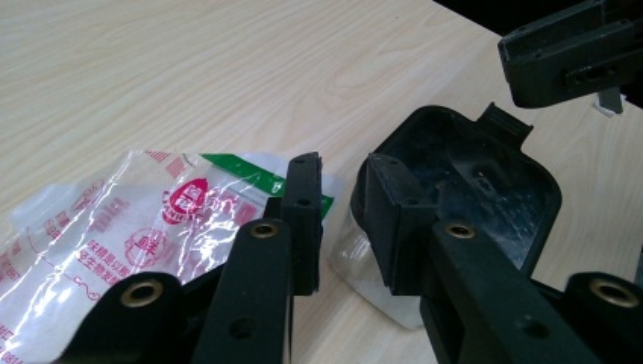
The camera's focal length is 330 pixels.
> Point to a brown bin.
not in the image
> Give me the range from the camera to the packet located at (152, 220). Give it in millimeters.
about 170 mm
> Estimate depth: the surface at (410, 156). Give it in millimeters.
about 138 mm
